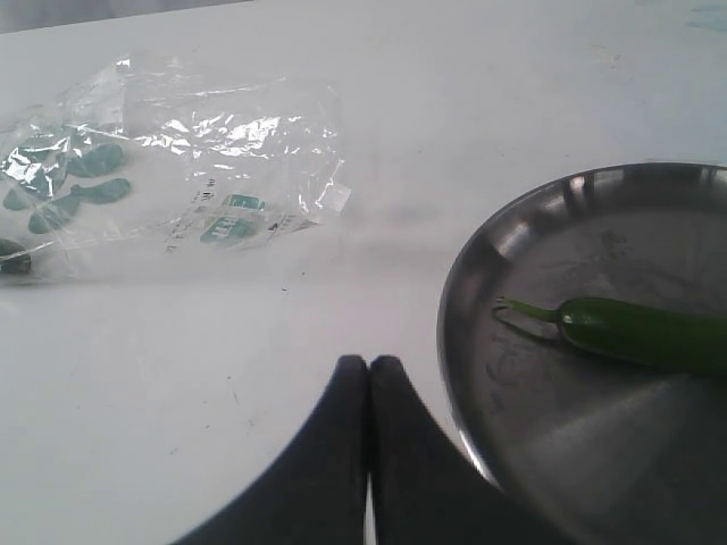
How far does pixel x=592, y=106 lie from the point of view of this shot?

I'd say 41.2 centimeters.

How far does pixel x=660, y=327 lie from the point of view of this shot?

I'd say 23.5 centimeters.

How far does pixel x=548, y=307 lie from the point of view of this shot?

I'd say 27.4 centimeters.

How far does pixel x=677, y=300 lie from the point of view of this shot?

I'd say 27.1 centimeters.

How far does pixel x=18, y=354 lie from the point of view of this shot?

I'd say 29.1 centimeters.

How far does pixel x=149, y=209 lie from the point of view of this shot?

I'd say 36.5 centimeters.

